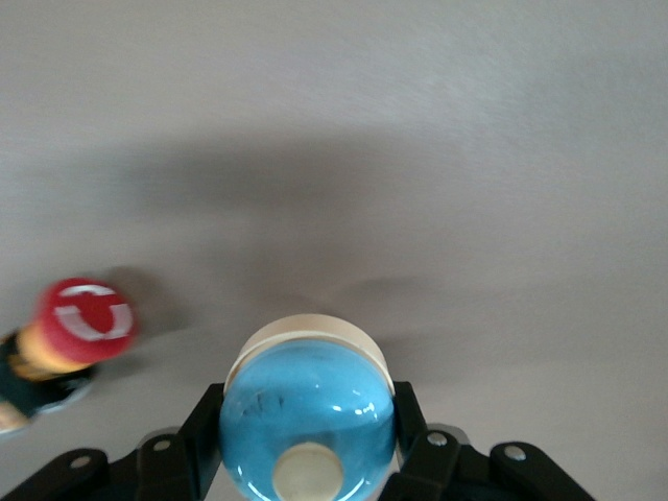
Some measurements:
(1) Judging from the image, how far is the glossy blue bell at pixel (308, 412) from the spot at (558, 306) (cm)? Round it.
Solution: 13 centimetres.
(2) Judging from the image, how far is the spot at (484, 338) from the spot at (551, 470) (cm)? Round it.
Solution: 9 centimetres.
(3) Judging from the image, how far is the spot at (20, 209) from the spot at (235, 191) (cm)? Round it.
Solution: 10 centimetres.
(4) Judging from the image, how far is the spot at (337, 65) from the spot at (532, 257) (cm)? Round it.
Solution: 12 centimetres.
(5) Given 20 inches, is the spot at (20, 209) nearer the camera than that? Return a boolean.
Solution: True
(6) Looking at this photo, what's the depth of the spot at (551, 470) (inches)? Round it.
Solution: 4 inches.
